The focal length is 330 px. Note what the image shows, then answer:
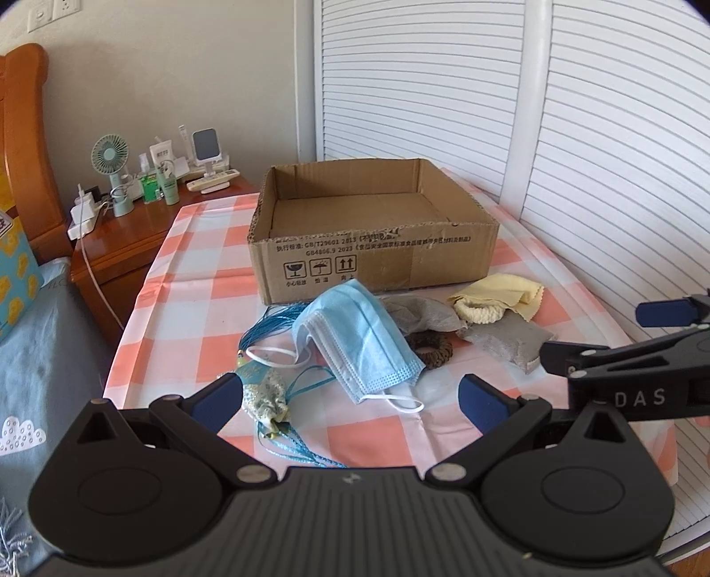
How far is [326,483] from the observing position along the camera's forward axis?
56 mm

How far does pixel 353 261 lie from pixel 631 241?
424 millimetres

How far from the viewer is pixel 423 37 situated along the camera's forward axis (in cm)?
54.2

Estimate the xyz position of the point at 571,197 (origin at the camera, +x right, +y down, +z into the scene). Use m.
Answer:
(0.353, -0.161, 0.423)

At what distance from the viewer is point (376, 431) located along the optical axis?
23.0 centimetres

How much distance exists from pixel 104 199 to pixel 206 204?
1.482ft

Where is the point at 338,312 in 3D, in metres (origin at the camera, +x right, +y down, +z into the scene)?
(-0.008, 0.010, 0.229)

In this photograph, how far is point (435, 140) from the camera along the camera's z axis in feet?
2.19

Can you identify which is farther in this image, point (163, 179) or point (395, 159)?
point (163, 179)

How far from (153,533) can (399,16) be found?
2.889 ft

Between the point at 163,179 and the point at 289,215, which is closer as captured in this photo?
the point at 289,215

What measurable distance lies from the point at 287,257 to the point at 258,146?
2.919 ft

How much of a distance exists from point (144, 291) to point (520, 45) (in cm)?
70.1

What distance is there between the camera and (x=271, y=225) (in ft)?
1.43

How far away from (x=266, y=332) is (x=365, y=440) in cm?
14.3

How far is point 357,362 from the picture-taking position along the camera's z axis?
0.808 ft

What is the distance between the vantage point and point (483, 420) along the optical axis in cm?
11.0

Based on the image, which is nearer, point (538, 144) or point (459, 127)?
point (538, 144)

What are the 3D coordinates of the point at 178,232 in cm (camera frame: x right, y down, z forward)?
(-27.3, -10.5, 46.8)

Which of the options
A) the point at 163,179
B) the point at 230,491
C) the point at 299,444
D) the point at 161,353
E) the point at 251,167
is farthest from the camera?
the point at 251,167

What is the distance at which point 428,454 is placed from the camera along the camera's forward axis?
0.700ft

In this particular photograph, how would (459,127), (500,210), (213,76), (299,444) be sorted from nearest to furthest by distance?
(299,444) < (500,210) < (459,127) < (213,76)

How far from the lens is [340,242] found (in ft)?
0.97
